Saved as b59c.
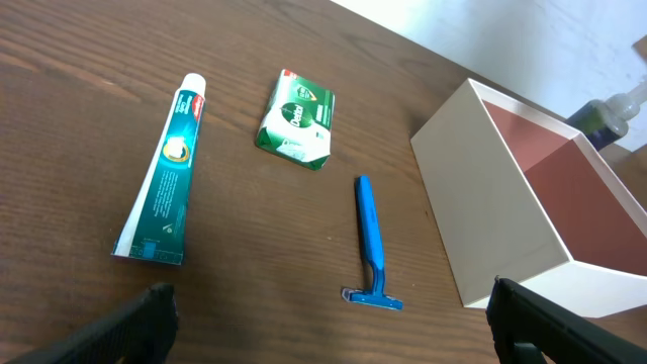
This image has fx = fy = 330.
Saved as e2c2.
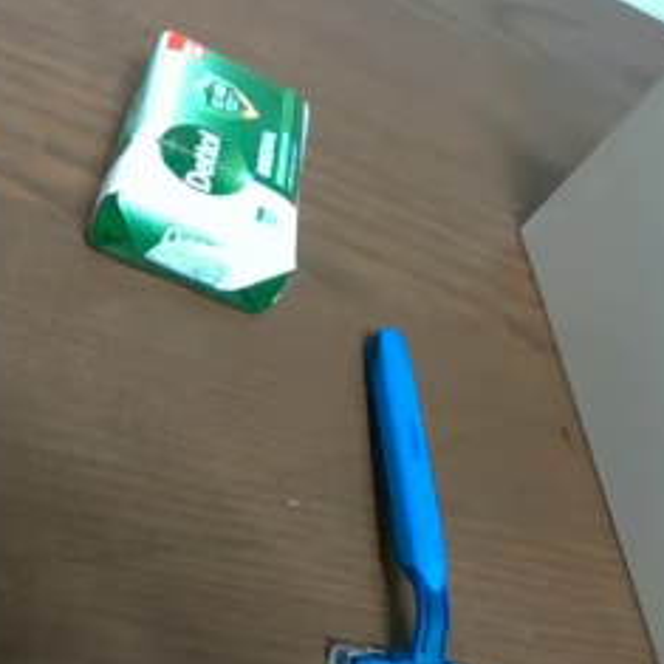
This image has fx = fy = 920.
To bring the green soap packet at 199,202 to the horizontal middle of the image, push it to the right.
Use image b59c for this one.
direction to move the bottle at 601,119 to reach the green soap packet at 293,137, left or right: left
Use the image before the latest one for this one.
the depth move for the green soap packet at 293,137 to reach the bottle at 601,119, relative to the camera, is farther
